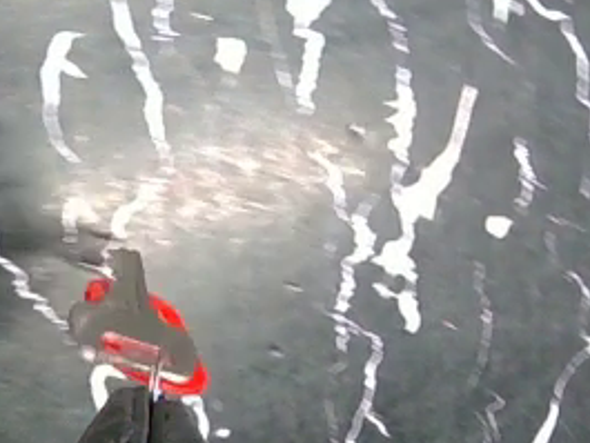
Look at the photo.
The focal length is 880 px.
The spot at pixel (542, 228) sits 25.2 centimetres from the camera.
The photo places the spot at pixel (433, 103) at a depth of 22.7 centimetres.
The depth of the spot at pixel (279, 437) is 23.4 centimetres.
Looking through the camera, the spot at pixel (61, 306) is about 19.9 centimetres away.
The spot at pixel (47, 181) has a depth from the camera of 19.0 centimetres.
The distance between the camera and the spot at pixel (557, 388) comes out to 27.1 centimetres.
Measured in 3D, the distance from the spot at pixel (495, 110) to the spot at pixel (542, 228) is 3.8 centimetres.
